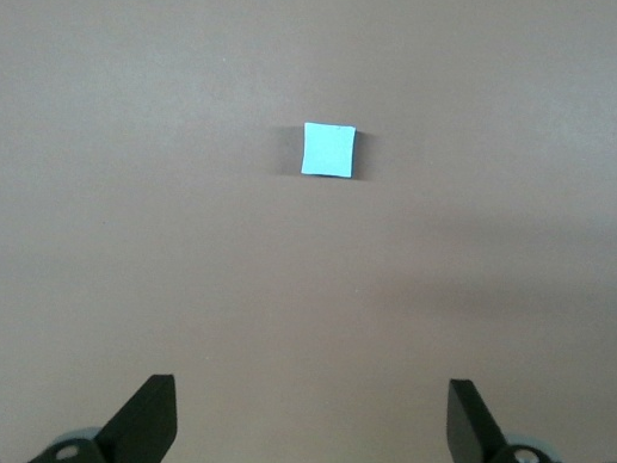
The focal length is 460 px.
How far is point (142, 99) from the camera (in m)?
0.597
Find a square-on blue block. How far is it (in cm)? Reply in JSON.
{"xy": [328, 144], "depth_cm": 55.0}
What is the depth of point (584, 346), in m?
0.648
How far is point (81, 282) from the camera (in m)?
0.636
